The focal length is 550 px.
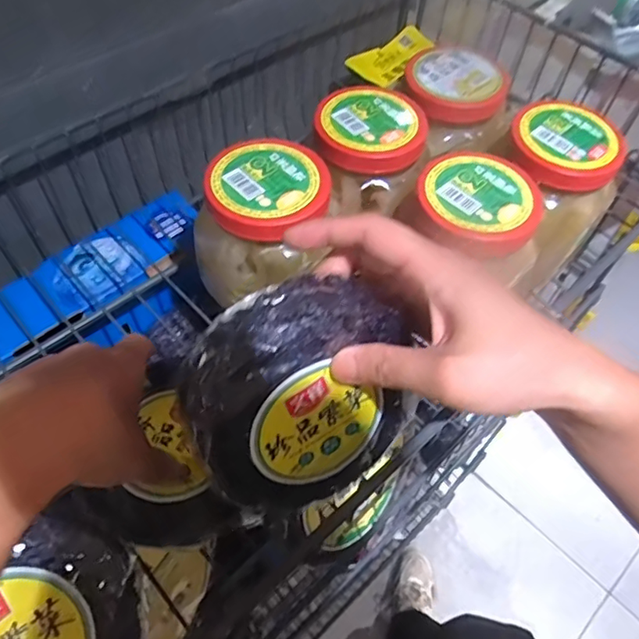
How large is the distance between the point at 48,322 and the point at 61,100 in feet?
0.656

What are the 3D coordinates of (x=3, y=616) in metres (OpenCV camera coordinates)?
(-0.155, 0.146, 0.268)

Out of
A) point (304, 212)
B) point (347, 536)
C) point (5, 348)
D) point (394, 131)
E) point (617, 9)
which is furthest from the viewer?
point (617, 9)

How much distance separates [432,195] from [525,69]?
14.96 inches

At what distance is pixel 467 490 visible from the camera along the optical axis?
1.560 meters

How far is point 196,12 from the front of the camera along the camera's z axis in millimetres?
548

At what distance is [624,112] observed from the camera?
24.12 inches

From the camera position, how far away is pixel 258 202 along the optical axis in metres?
0.370

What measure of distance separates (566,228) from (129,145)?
1.431ft

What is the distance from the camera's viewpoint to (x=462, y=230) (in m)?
0.364

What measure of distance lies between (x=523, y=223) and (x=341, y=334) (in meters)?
0.165

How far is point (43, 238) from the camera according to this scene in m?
0.579

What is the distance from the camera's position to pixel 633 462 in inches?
11.72

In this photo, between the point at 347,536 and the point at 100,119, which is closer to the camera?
the point at 100,119

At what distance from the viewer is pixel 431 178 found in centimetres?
39.0

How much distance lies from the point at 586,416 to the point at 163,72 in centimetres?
49.6

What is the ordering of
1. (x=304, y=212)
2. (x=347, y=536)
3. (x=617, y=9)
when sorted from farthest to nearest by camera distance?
(x=617, y=9), (x=347, y=536), (x=304, y=212)

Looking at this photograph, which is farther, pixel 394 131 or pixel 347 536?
pixel 347 536

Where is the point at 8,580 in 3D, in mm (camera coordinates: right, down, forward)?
(-154, 130, 272)

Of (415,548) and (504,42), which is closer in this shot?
(504,42)

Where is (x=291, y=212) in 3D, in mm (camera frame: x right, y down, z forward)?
(-19, -72, 366)

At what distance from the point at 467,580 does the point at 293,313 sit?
4.632 feet

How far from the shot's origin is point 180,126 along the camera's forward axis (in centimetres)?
60.7
